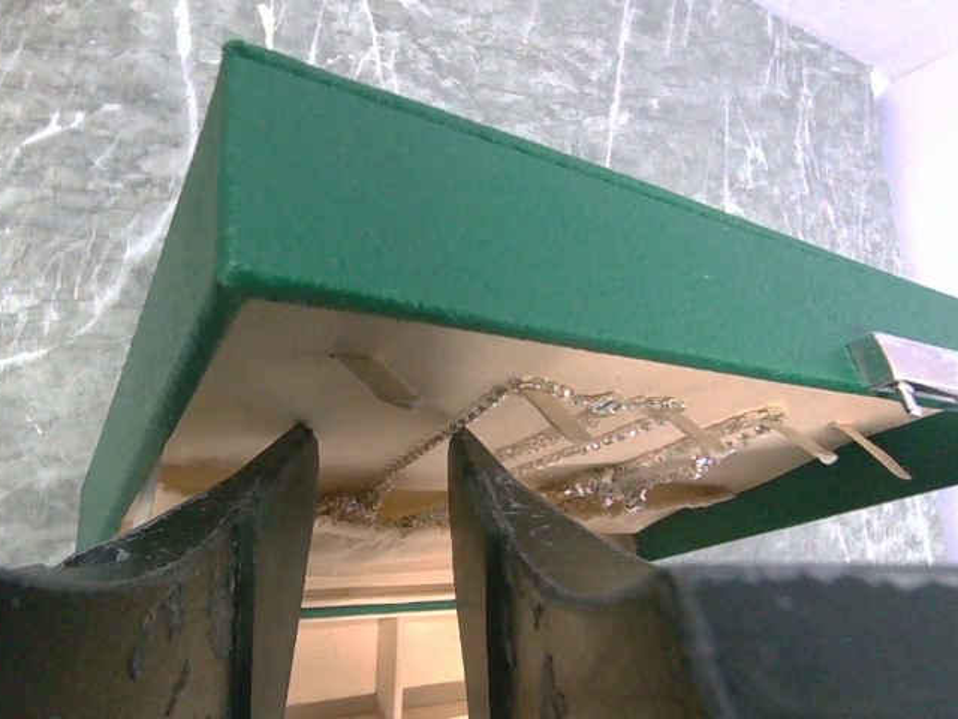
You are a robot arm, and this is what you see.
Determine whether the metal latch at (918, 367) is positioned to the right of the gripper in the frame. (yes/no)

yes

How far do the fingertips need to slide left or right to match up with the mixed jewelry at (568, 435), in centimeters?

Approximately 4.7 cm right.

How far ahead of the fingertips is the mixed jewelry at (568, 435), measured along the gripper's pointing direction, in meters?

About 0.010 m.

